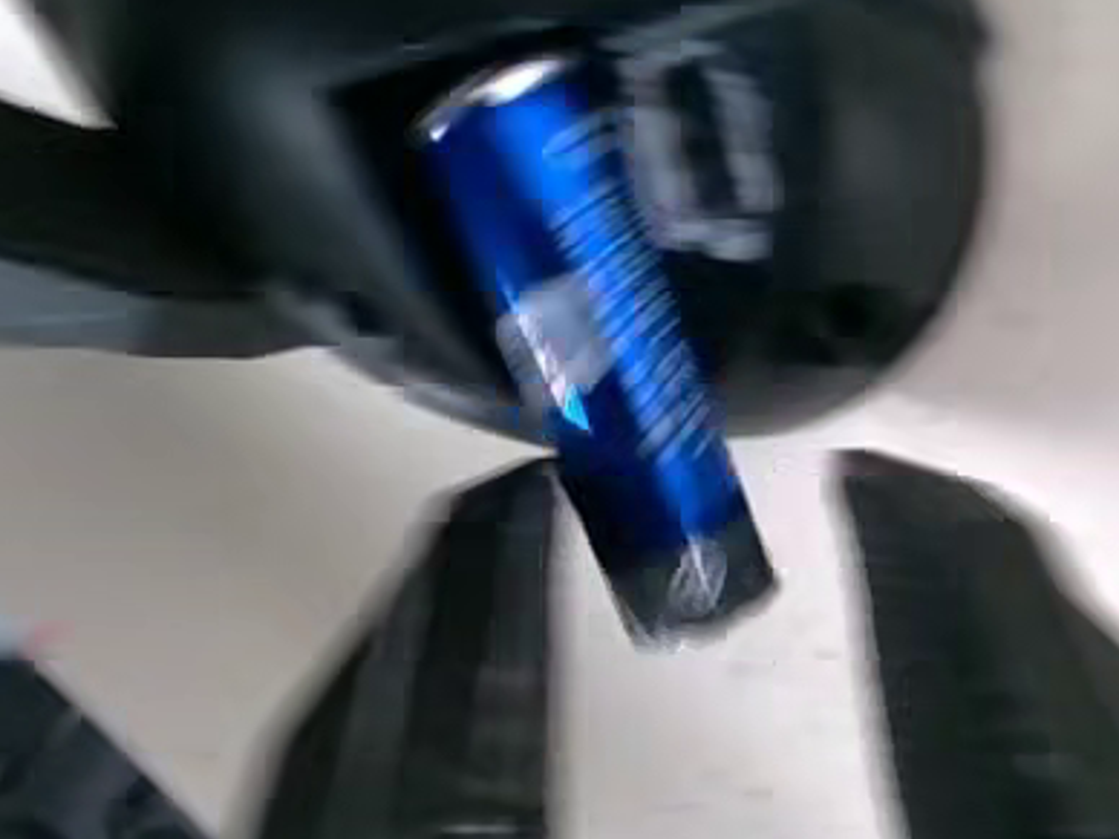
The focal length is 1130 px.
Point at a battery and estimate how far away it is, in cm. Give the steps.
Pixel: (520, 142)
Edge pixels: (494, 67), (719, 626)
Apparent size = √((719 - 494)² + (626 - 67)²) = 603 px
Physical size ≈ 4.6 cm
Distance from the camera = focal length × physical size / apparent size = 1130 × 4.6 / 603 = 8.6 cm
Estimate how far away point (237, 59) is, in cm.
8.5
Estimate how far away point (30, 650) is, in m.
0.183
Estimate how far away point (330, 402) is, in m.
0.136
